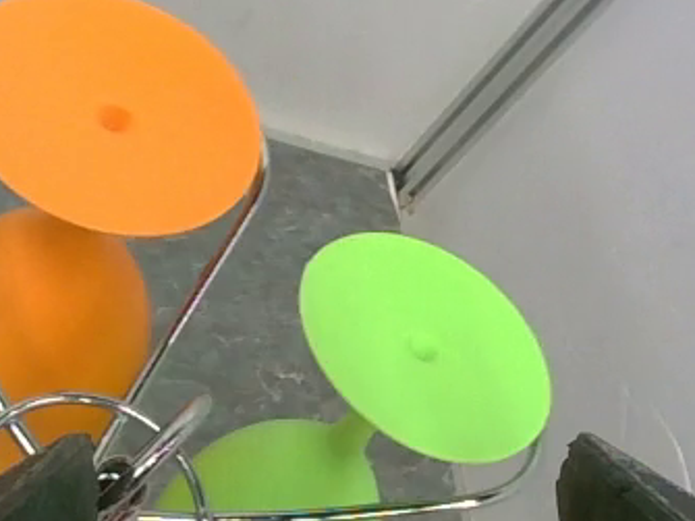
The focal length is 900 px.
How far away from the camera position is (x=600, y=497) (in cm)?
12.4

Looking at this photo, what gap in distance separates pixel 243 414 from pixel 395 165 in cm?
33.2

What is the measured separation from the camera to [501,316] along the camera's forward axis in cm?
25.3

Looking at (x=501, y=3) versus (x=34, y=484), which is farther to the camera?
(x=501, y=3)

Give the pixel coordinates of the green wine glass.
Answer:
(422,347)

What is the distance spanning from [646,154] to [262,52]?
0.30 m

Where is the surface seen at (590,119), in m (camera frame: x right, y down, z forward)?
(0.181, -0.104, 0.685)

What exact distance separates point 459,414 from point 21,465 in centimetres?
12.4

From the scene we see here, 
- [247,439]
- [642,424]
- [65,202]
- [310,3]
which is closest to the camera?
[65,202]

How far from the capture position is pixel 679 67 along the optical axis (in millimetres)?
620

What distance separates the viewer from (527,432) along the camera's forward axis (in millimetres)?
226

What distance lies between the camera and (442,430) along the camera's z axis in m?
0.22

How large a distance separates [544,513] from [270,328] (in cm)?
23.8

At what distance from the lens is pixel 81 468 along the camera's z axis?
0.439 feet

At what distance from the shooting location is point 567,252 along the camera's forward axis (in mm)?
676

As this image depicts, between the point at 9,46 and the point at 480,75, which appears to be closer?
the point at 9,46

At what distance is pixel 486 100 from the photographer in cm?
77.6

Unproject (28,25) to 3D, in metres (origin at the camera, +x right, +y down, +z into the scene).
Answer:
(-0.078, -0.056, 0.223)
